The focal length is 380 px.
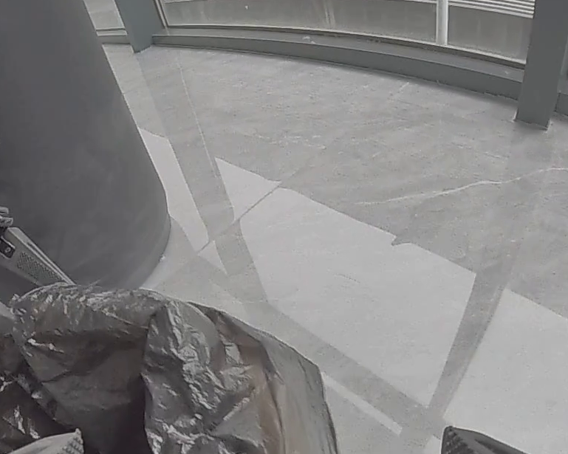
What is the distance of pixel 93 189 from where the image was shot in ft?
1.303

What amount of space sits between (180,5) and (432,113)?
1066mm

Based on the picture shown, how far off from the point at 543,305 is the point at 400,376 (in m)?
0.183

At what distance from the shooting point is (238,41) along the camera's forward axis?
42.56 inches

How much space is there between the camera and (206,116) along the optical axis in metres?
0.831

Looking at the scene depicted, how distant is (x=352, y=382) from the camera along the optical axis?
361 millimetres

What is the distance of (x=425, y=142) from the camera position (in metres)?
0.619

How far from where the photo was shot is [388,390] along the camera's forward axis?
0.348 meters

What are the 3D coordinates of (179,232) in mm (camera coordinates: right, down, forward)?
(-159, 8, 565)

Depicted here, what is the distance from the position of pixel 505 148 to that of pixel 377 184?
232 millimetres

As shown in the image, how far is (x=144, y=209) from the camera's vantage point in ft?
1.592

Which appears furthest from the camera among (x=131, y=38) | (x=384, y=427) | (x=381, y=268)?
(x=131, y=38)

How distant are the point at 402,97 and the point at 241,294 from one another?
0.529 metres

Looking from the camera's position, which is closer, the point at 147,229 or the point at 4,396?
the point at 4,396

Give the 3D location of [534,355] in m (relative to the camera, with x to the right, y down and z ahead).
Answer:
(0.256, 0.127, 0.338)

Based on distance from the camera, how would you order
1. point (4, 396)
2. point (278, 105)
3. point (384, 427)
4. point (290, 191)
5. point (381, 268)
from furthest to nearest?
point (278, 105)
point (290, 191)
point (381, 268)
point (384, 427)
point (4, 396)

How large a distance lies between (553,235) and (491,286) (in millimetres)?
129

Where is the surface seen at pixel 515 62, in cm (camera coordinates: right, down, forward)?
(46.6, -33.0, 67.3)

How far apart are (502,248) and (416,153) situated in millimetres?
223

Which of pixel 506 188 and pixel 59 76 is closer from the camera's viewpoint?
pixel 59 76

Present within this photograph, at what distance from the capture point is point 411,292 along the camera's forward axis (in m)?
0.422

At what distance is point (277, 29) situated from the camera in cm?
104.2

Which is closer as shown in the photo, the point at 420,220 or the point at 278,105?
the point at 420,220
